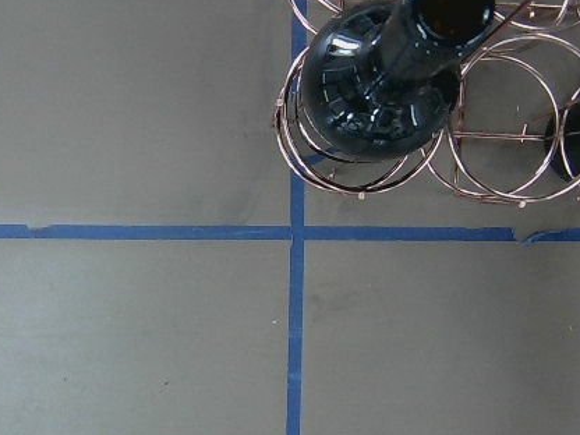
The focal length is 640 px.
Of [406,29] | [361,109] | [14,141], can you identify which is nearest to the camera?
[406,29]

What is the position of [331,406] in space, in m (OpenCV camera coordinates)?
(0.030, 0.137, 0.464)

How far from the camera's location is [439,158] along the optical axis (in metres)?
0.457

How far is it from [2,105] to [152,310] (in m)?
0.176

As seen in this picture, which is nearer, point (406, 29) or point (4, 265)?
point (406, 29)

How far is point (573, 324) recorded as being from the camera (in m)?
0.470

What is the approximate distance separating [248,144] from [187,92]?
0.055 meters

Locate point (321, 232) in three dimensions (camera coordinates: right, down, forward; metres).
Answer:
(0.022, 0.010, 0.456)

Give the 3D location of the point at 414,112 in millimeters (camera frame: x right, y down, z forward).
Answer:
(54, -46, 285)

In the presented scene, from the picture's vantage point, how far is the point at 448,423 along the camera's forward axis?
1.541 ft

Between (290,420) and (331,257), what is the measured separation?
0.403 feet

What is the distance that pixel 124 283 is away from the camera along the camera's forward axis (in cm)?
45.0

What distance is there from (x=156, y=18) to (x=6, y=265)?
0.202 m

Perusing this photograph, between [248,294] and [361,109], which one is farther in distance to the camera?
[248,294]

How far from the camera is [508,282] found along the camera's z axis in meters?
0.466

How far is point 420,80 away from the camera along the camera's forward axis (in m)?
0.251

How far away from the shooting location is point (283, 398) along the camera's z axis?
0.462 m

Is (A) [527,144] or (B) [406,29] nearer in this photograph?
(B) [406,29]

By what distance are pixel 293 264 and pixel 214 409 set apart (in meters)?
0.120

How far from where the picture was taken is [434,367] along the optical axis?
1.530 ft

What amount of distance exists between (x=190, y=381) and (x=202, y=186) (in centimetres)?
14.1

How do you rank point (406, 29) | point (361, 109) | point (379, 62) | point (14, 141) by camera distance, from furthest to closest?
point (14, 141), point (361, 109), point (379, 62), point (406, 29)

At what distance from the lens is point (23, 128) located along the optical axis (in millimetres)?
440
